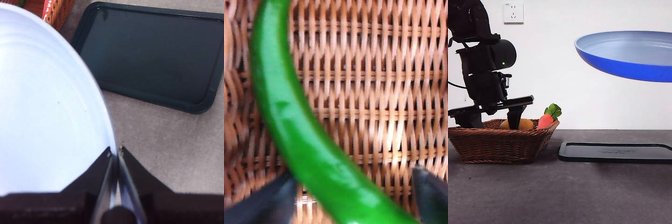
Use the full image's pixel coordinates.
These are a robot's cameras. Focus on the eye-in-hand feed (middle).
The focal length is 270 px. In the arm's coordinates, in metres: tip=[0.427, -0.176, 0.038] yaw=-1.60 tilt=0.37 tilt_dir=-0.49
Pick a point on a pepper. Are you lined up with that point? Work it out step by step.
Pepper: pixel (304, 149)
Going straight down, the gripper lands at: (356, 173)
Offset right in the picture ≈ -0.024 m
Offset up in the picture ≈ 0.016 m
Picture right, in the arm's axes = (cos(yaw), sin(yaw)) = (cos(-1.60), sin(-1.60)) = (-0.029, -1.000)
Picture up, in the arm's axes = (-sin(yaw), cos(yaw)) = (1.000, -0.029)
Move = offset right × picture right + offset up × picture up = -0.024 × (-0.029, -1.000) + 0.016 × (1.000, -0.029) = (0.017, 0.024) m
New position = tip + move = (0.427, -0.176) + (0.017, 0.024) = (0.444, -0.152) m
Distance to move = √(0.017² + 0.024²) = 0.029 m
Lined up (within 0.02 m)? 0.029 ≥ 0.02, so no
